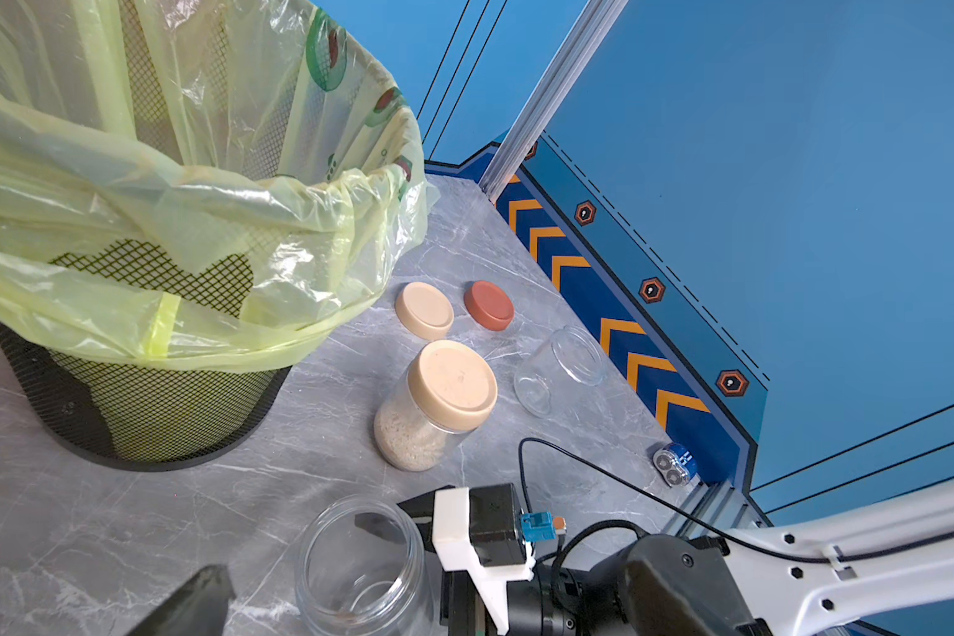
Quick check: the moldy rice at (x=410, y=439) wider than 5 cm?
Yes.
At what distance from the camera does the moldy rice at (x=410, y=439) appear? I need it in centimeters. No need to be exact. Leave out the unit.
38
